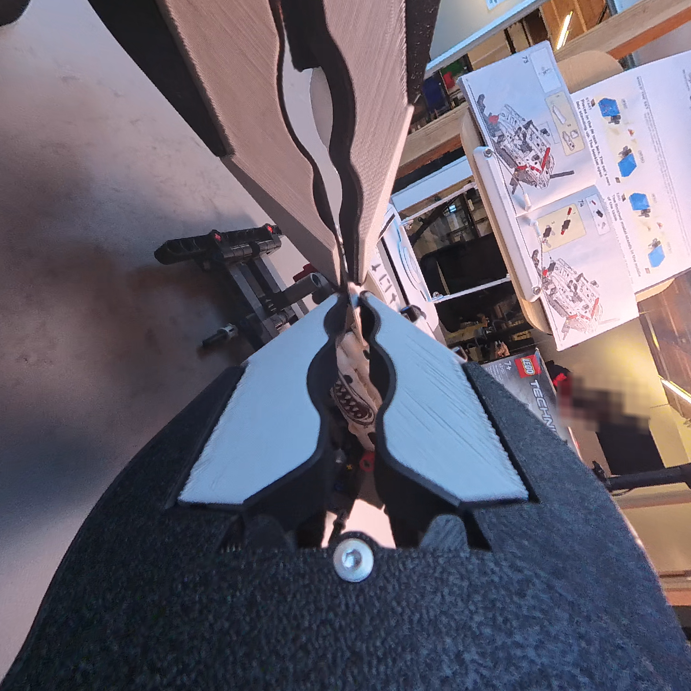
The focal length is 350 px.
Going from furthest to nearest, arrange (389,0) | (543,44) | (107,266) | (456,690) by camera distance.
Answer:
(543,44)
(107,266)
(389,0)
(456,690)

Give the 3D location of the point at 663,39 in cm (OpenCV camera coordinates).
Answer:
(257.2, -247.4, 268.0)

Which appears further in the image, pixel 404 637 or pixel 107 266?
pixel 107 266

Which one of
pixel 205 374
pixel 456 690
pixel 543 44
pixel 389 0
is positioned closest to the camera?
pixel 456 690

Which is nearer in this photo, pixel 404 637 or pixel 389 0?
pixel 404 637

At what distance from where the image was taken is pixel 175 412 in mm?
143

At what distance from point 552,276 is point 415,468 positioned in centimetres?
50.0

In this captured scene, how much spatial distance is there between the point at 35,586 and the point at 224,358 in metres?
0.098

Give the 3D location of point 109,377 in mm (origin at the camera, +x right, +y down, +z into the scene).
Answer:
(-81, 11, 126)

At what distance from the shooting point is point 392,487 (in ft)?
0.240

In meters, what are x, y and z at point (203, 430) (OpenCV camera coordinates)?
(-0.031, 0.018, 0.079)

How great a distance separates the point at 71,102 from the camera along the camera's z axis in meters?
0.143

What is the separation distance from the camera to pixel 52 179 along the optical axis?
0.128m

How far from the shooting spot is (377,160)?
0.367 ft

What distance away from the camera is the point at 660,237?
0.476 metres

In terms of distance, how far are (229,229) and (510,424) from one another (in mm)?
186

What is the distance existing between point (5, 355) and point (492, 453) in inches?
5.13

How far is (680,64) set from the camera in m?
0.464

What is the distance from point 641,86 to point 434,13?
578 millimetres

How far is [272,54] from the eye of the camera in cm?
8.9

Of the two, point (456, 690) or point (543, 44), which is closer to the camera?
point (456, 690)

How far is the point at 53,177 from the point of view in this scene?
12.9 centimetres

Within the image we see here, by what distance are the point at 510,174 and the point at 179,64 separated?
47.5cm
